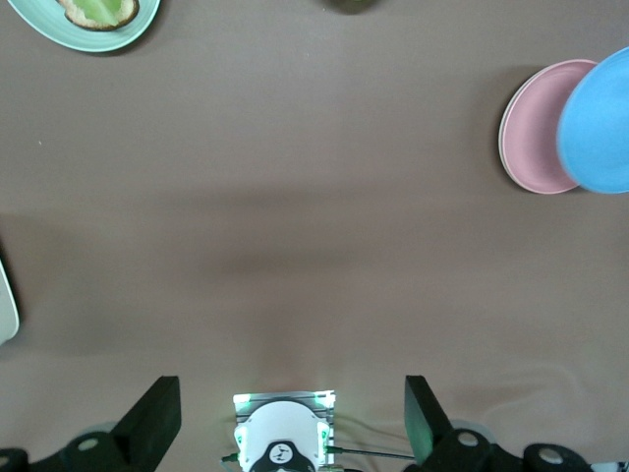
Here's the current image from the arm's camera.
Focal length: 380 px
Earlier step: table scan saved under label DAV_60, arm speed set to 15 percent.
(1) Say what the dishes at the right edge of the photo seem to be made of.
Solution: They seem to be made of plastic.
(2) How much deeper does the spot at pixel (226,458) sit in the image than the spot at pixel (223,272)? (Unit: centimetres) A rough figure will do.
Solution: ~14 centimetres
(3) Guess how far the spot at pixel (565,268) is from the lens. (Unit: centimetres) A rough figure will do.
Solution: ~70 centimetres
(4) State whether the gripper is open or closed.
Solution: The gripper is open, with its two fingers spread wide apart.
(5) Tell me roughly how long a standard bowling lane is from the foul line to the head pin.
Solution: It is 60 feet long, or about 18.3 metres.
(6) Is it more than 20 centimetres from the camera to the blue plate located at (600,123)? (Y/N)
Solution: Y
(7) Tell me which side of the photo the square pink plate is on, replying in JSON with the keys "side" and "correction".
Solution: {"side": "right", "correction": "The pink plate is round, not square."}
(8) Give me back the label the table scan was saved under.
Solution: DAV_60
